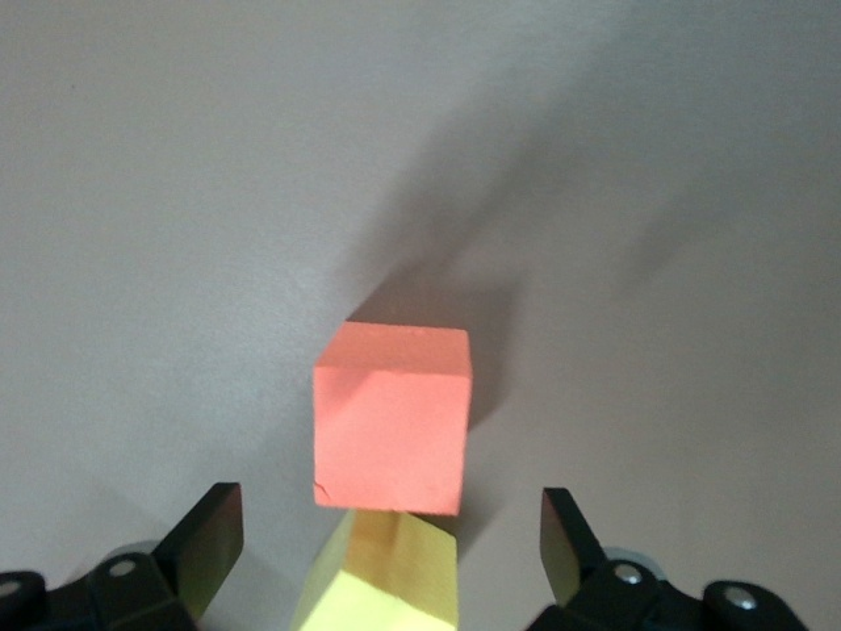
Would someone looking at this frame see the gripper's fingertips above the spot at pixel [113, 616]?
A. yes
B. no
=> A
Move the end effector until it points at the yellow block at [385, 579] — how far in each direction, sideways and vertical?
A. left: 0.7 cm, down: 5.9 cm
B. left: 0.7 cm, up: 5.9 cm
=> A
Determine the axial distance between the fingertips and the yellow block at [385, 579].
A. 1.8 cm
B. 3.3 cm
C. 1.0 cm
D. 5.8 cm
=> D
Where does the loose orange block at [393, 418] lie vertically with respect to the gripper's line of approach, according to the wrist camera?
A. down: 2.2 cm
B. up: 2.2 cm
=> B
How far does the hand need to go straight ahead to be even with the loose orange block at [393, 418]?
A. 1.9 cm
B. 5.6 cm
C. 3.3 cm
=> C
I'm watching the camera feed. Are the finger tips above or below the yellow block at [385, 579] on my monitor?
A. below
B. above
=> B
